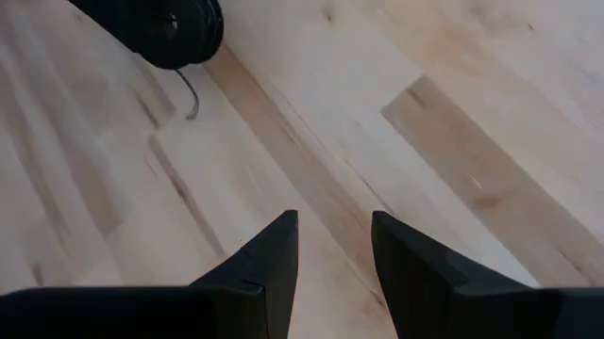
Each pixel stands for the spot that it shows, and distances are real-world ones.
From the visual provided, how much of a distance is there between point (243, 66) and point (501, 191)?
0.234m

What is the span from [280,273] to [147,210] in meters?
0.258

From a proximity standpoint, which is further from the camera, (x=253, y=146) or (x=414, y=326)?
(x=253, y=146)

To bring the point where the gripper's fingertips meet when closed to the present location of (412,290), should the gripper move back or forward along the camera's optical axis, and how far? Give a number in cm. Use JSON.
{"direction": "back", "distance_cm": 3.6}

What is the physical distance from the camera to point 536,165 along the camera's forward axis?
8.27 inches

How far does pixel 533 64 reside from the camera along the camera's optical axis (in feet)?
0.716

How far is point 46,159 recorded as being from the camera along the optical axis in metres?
0.328

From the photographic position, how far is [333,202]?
24.2 cm

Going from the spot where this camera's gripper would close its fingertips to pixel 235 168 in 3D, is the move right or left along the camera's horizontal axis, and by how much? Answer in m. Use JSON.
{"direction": "left", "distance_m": 0.074}

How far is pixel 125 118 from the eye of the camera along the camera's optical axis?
30.6 centimetres

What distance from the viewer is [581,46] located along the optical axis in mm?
212

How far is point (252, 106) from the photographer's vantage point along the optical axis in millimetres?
270

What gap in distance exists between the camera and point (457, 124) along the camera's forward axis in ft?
0.742

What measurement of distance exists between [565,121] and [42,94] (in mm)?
501

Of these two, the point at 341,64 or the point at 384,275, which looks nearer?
the point at 384,275

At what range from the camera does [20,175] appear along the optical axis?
33.5 cm

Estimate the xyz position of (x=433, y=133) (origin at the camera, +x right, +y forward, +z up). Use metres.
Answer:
(0.095, 0.230, 0.028)

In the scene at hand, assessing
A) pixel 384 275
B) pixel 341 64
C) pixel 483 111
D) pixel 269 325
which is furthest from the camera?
pixel 341 64

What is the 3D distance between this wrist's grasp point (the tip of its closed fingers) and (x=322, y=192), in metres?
0.135

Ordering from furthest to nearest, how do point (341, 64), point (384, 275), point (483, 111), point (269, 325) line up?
point (341, 64) → point (483, 111) → point (384, 275) → point (269, 325)

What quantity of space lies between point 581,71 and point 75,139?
45.1cm

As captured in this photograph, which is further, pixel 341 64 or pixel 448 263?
pixel 341 64

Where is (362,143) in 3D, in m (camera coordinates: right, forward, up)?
(0.044, 0.242, 0.022)

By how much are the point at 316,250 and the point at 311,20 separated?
19.7 centimetres

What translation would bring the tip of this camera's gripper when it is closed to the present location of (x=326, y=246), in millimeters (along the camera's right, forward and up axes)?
(4, 129, -40)

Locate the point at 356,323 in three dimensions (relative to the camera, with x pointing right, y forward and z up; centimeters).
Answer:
(3.6, 22.5, -11.3)

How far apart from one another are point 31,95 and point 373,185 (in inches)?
15.67
